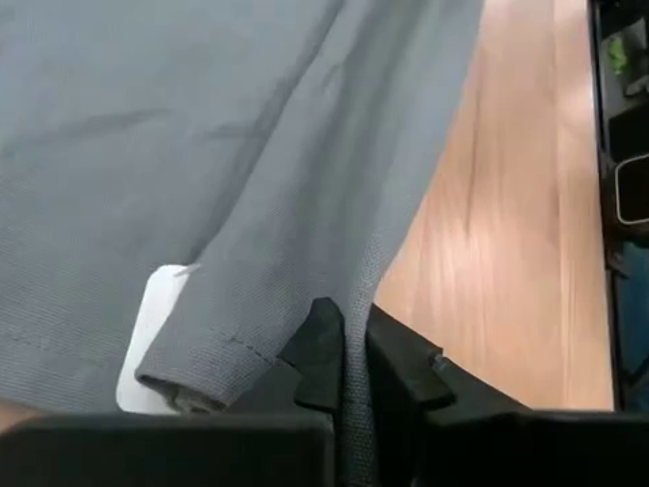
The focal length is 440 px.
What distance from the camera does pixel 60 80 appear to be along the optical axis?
4.60 inches

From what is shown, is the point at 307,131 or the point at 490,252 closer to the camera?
the point at 307,131

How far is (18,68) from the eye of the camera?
112 millimetres

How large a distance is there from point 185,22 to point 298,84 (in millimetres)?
44

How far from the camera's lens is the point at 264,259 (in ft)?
0.423

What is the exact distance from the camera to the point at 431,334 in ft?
0.565

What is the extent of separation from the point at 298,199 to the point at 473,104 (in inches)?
5.30

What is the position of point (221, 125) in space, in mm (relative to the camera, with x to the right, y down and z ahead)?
(-34, -39, 143)

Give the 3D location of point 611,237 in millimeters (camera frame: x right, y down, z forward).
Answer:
(175, -4, 275)

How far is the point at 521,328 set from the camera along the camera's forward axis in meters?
0.205

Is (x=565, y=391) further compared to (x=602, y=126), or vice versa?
(x=602, y=126)

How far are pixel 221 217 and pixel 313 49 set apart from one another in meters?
0.084

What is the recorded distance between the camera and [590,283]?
25.1 centimetres

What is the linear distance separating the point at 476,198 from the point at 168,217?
0.475ft

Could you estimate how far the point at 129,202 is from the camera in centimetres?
12.0

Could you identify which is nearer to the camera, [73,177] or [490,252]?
[73,177]

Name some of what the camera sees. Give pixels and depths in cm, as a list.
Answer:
- white tag (146, 328): 11.2 cm

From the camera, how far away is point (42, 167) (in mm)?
109
